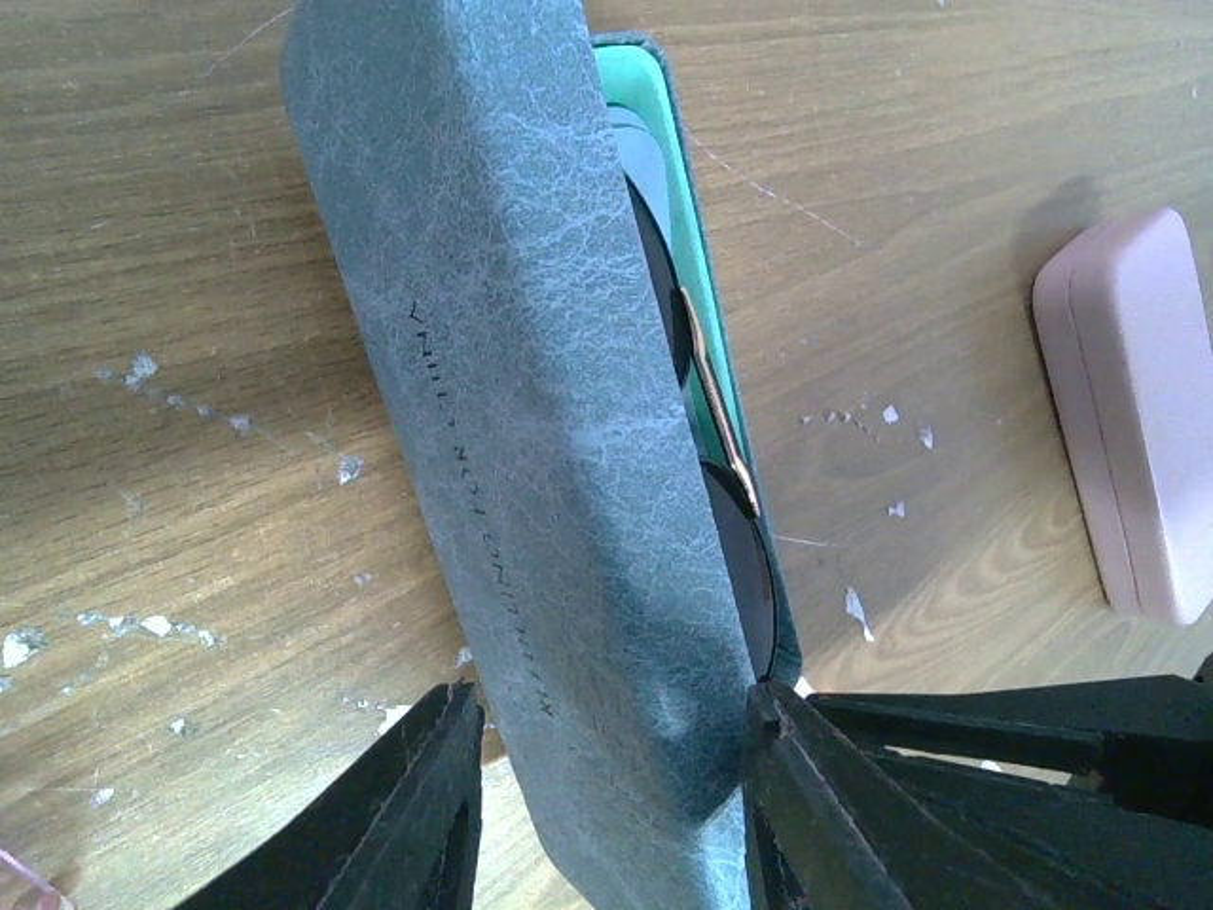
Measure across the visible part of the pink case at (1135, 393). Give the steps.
True size ≈ 16.3 cm
Edges: (1101, 225), (1183, 622)
Size in pixels = √((1183 - 1101)² + (622 - 225)²) = 405 px
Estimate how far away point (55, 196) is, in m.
0.121
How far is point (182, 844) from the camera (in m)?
0.136
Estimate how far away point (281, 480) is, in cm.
14.2
